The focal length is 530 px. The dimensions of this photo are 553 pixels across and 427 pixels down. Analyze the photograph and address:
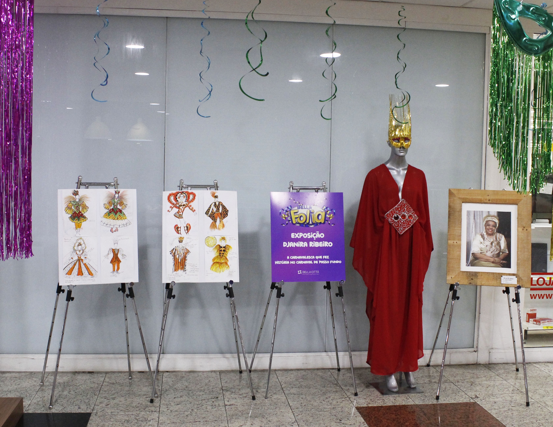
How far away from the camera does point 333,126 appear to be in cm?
382

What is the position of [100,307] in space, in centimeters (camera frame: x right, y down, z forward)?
(-123, 66, 369)

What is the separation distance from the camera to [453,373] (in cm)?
382

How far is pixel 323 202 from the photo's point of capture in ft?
11.3

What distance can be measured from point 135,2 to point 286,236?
188cm

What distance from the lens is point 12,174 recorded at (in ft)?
10.1

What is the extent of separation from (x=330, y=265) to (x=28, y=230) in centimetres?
189

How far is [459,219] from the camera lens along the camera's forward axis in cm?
343

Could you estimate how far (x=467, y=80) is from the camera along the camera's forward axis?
393cm

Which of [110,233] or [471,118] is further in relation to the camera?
[471,118]

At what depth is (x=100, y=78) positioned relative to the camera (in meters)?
3.60

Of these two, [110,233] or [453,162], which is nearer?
[110,233]

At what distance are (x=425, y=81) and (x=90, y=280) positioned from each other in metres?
2.70

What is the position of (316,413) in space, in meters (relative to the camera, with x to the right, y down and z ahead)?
(0.24, 1.17, 3.10)

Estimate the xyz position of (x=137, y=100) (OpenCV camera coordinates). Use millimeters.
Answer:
(-963, -780, 3637)

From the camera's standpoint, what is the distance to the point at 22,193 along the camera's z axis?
312cm

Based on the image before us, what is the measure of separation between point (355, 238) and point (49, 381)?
2232mm

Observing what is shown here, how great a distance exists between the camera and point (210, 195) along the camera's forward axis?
3.30m

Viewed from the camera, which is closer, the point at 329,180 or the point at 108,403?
the point at 108,403

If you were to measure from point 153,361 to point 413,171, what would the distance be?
2.19 metres

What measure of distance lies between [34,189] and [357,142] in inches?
90.0
